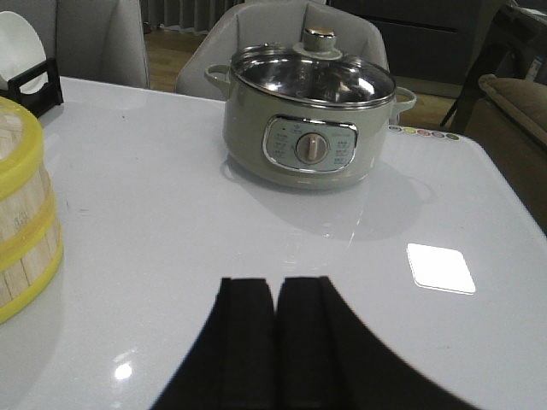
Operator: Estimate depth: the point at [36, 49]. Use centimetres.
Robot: ~68.5 cm.
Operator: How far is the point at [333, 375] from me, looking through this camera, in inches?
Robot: ~3.2 in.
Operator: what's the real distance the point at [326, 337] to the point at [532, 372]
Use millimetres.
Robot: ~412 mm.
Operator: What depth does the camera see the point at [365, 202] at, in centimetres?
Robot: ~60.5 cm.
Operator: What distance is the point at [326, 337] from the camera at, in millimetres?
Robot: ~91 mm.
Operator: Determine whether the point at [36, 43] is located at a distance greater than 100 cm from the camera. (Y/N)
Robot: N.
